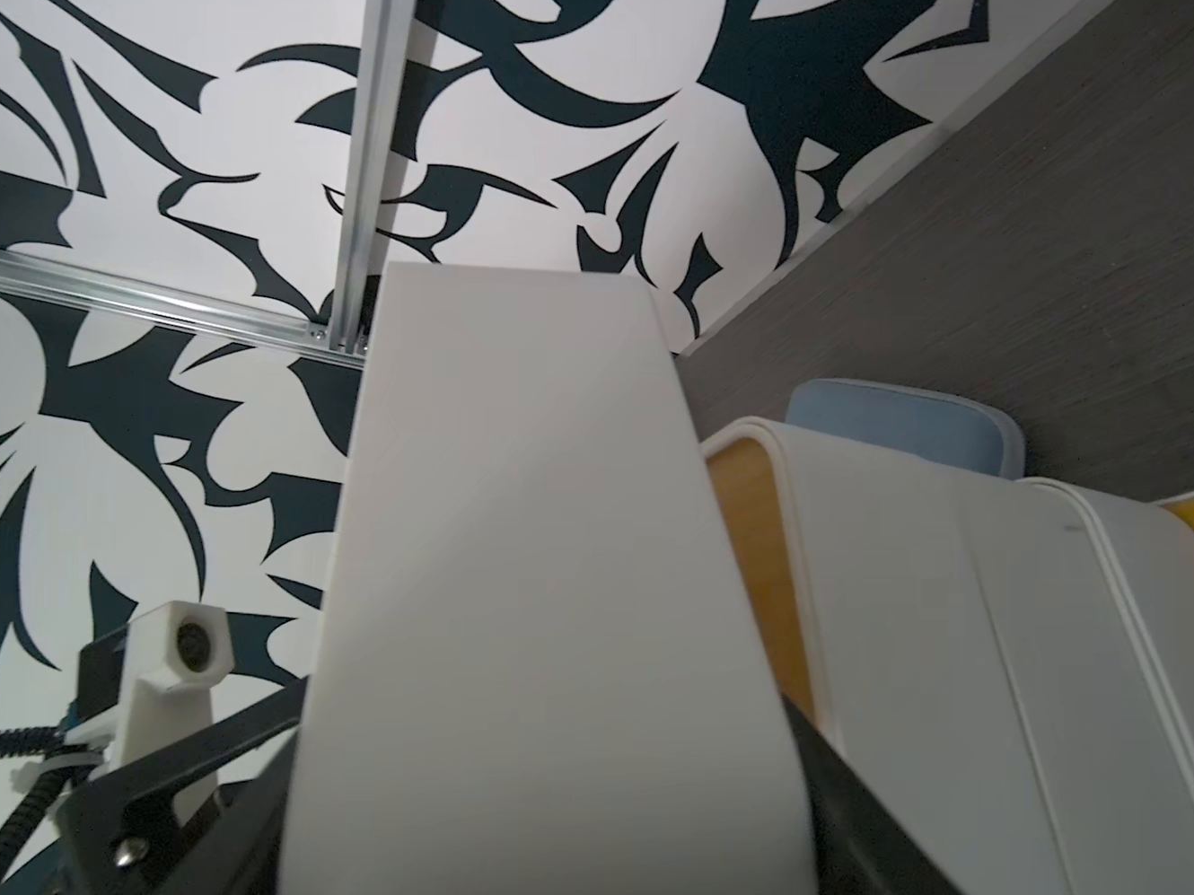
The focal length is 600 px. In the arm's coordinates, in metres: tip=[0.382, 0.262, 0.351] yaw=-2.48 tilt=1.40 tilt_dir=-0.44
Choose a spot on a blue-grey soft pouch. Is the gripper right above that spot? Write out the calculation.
Blue-grey soft pouch: pixel (899, 421)
Spot straight below the gripper: right of the image
Offset right in the image: about -0.140 m
Offset up in the image: about 0.194 m
Image right, in the arm's axes = (cos(yaw), sin(yaw)) = (cos(-2.48), sin(-2.48)) = (-0.789, -0.614)
Image up, in the arm's axes = (-sin(yaw), cos(yaw)) = (0.614, -0.789)
Move = offset right * image right + offset up * image up = -0.140 * (-0.789, -0.614) + 0.194 * (0.614, -0.789) = (0.230, -0.067) m
New position = tip + move = (0.382, 0.262) + (0.230, -0.067) = (0.612, 0.195) m
Distance to move = sqrt(0.230^2 + (-0.067)^2) = 0.240 m
Lined up (within 0.02 m)? 0.240 >= 0.02, so no
